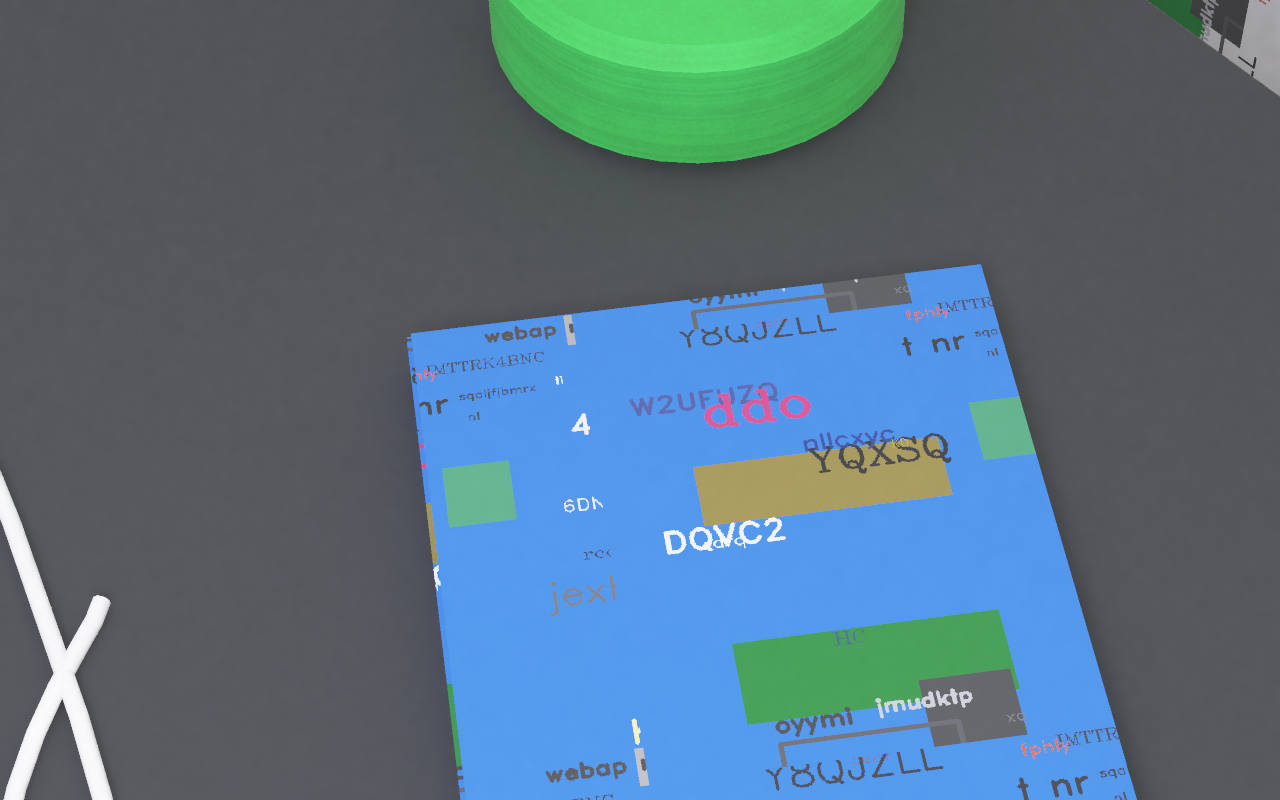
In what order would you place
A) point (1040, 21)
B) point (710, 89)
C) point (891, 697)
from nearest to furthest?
point (891, 697)
point (710, 89)
point (1040, 21)

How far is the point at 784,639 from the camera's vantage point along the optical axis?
0.526m

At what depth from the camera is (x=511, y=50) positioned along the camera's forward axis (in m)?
0.619

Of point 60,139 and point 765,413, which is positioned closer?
point 765,413

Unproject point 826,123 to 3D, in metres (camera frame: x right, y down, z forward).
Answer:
(0.040, -0.060, 0.616)

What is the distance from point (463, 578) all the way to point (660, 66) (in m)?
0.123

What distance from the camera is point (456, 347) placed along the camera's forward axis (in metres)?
0.572

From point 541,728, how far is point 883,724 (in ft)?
0.203

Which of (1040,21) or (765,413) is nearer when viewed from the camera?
(765,413)

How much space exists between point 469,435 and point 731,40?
0.103m

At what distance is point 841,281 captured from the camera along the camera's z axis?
581mm

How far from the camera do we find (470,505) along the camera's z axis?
0.547 meters

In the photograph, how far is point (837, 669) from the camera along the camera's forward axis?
52.1 centimetres

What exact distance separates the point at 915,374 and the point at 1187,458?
5.6 centimetres

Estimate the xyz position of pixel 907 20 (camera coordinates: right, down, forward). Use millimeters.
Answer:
(61, -86, 645)

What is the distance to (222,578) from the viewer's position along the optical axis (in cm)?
55.1

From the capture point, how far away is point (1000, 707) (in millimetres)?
515

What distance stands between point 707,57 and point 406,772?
0.544 feet

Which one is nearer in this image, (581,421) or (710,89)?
(581,421)

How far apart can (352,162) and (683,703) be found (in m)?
0.165

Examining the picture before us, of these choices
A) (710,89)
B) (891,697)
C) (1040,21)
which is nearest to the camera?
(891,697)

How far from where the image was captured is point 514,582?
0.535 meters

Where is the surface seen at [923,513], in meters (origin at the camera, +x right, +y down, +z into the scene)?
(0.054, 0.022, 0.543)
